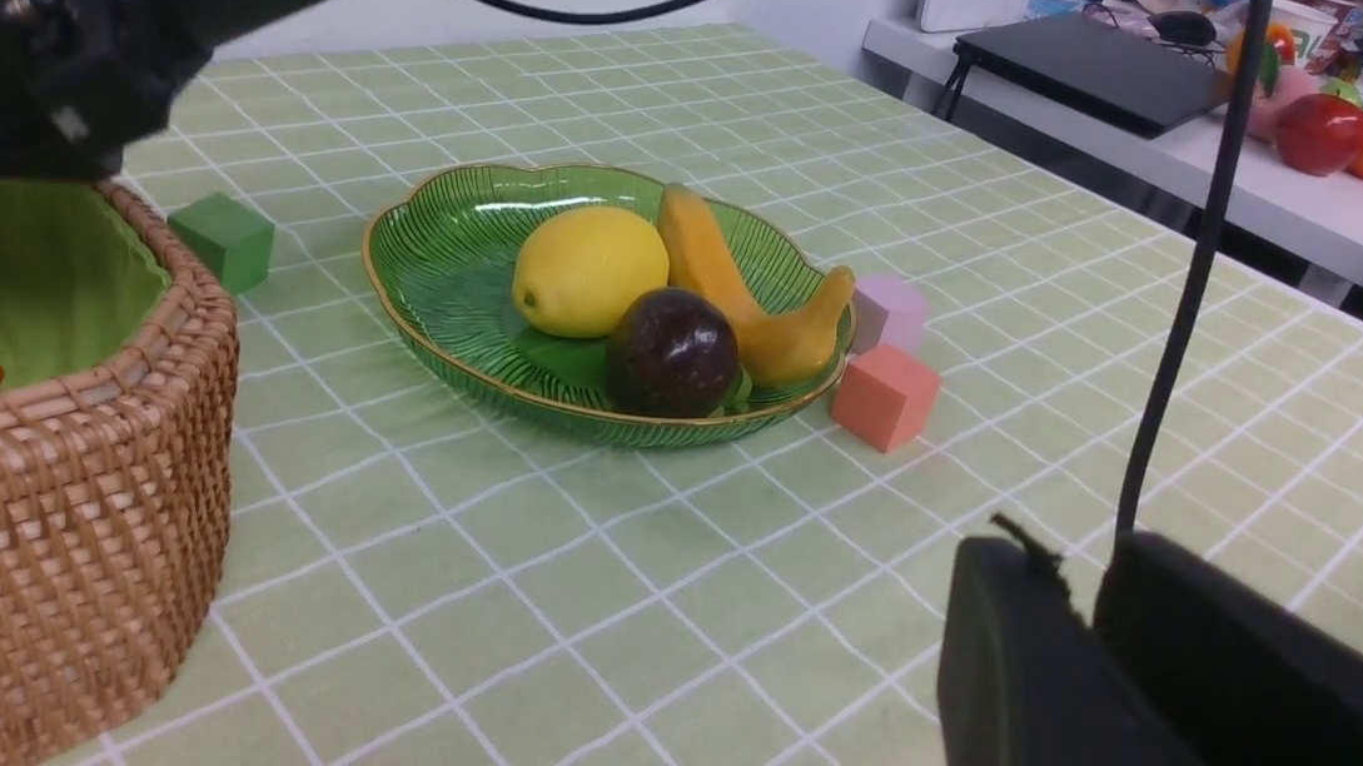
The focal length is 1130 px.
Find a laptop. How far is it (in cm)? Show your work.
Position in the image: (1113, 75)
Edges: (993, 27), (1205, 112)
Apparent span = √((1205 - 993)² + (112 - 27)²) = 228 px
Physical span ≈ 24.6 cm
Depth = focal length · physical span / apparent span = 1130 · 24.6 / 228 = 121.9 cm
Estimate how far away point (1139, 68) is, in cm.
127.4
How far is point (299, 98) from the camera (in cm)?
75.4
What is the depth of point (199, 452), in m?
0.316
